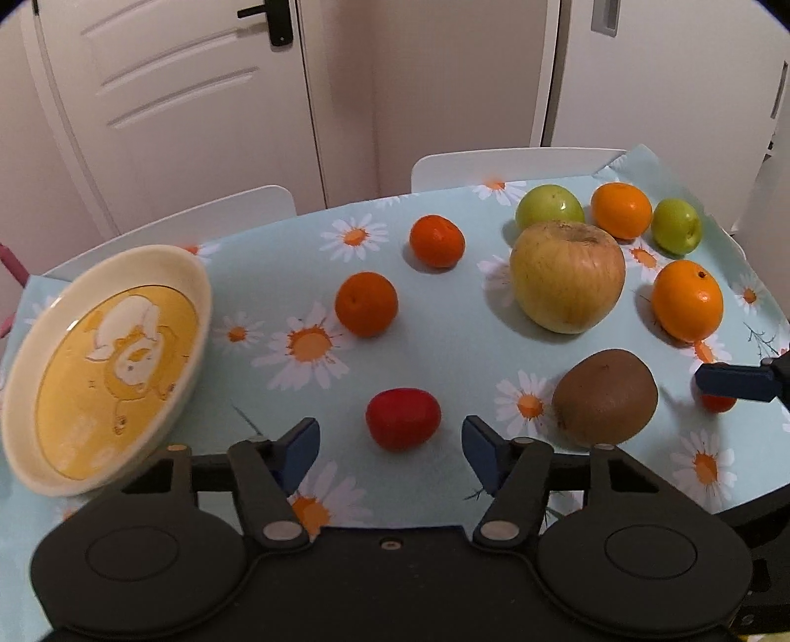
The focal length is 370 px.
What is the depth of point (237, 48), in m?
0.721
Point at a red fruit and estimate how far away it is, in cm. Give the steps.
Position in the image: (403, 419)
Endpoints: (368, 430), (439, 406)
Apparent span = sqrt((439 - 368)^2 + (430 - 406)^2) = 75 px
Actual span ≈ 3.6 cm
Depth = focal length * actual span / apparent span = 370 * 3.6 / 75 = 17.8 cm
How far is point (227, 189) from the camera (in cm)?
106.9
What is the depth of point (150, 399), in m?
0.192
